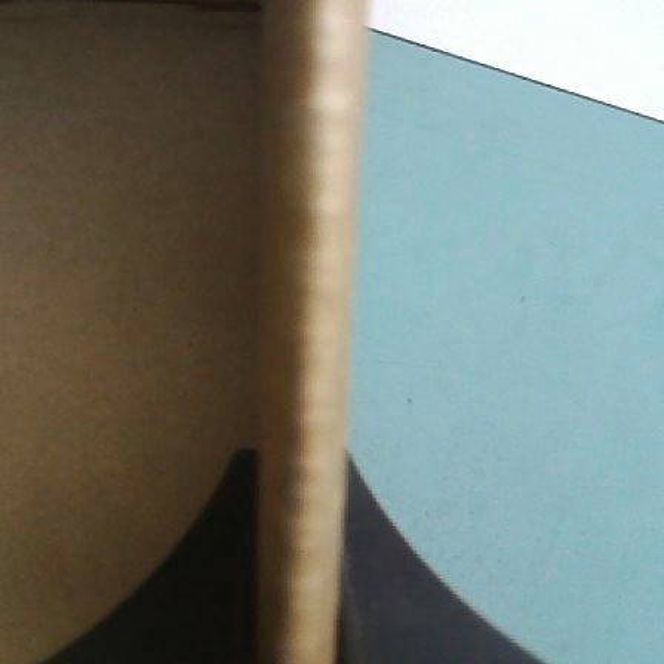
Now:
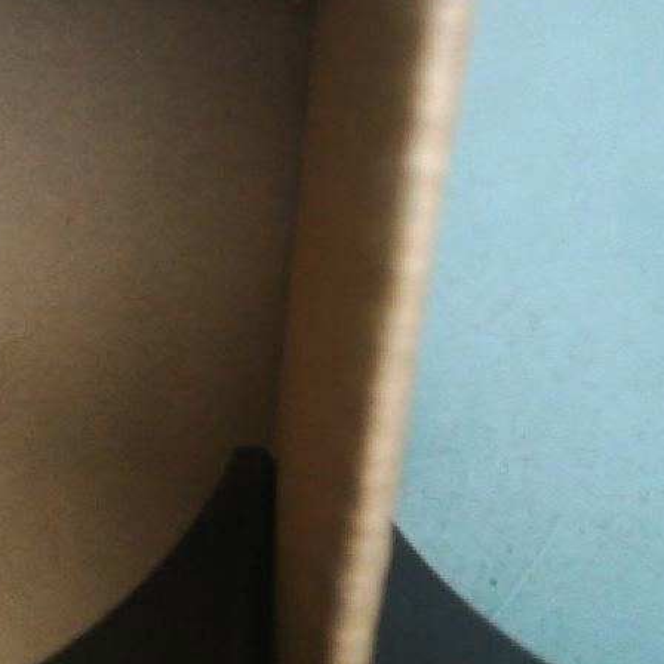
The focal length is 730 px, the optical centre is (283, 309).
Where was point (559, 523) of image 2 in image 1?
hidden
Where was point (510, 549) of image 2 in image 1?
hidden
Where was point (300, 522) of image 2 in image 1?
on the gripper
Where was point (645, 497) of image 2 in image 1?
hidden
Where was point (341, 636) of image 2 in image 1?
on the gripper
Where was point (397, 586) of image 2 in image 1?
on the gripper
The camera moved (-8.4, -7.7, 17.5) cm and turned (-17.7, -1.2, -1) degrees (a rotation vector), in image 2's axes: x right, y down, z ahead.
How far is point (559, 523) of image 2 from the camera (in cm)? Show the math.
In image 1: hidden, so can't triangulate
Depth ~ 19.9 cm
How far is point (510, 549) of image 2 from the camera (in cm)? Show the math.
In image 1: hidden, so can't triangulate
Depth ~ 19.8 cm
